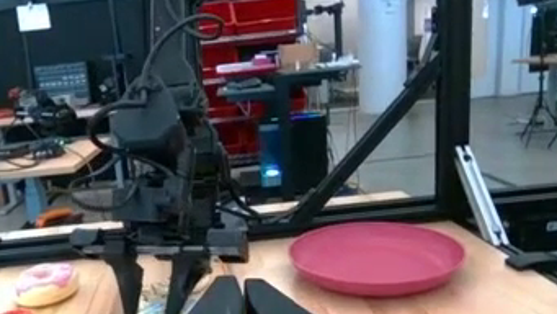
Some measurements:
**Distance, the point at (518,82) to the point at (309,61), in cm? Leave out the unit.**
241.3

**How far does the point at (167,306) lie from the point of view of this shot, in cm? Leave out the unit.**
47.4

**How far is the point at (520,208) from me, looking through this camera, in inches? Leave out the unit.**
30.7

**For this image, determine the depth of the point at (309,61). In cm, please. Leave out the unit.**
327.6

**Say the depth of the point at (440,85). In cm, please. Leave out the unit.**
76.2

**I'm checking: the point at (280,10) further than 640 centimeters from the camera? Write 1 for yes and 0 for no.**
0

